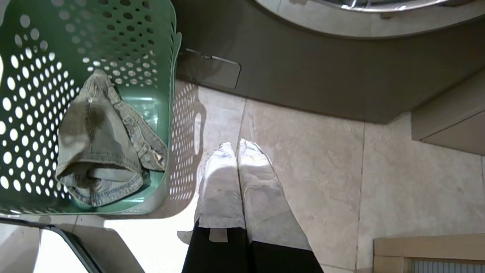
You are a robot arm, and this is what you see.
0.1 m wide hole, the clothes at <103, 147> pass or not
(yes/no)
no
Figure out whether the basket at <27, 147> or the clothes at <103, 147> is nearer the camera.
the basket
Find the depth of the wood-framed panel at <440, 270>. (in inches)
19.6 in
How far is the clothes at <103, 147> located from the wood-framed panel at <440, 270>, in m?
0.654 m
